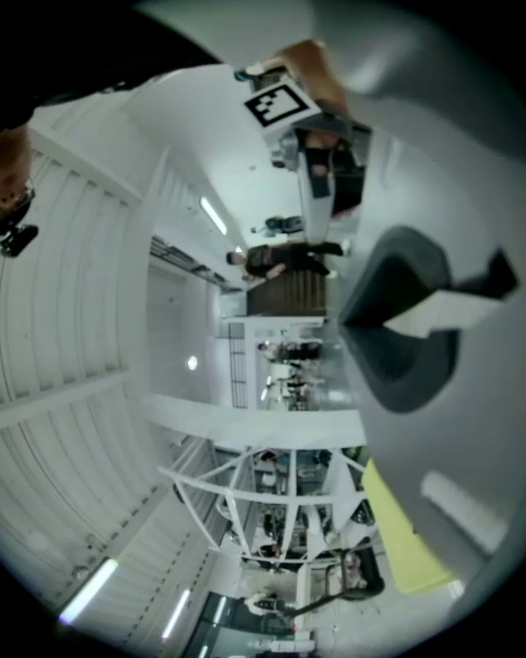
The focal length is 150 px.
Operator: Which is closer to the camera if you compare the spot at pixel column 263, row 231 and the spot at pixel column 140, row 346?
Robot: The spot at pixel column 140, row 346
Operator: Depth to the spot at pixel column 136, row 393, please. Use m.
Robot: About 1.38 metres
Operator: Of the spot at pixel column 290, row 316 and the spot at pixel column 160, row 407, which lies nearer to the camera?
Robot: The spot at pixel column 160, row 407
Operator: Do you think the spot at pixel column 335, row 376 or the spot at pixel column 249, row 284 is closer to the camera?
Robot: The spot at pixel column 335, row 376
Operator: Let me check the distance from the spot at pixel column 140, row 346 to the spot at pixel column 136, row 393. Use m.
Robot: About 0.55 metres
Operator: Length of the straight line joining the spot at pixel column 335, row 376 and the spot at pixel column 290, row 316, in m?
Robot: About 1.37 metres
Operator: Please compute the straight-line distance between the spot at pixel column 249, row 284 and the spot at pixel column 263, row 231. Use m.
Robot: About 2.36 metres
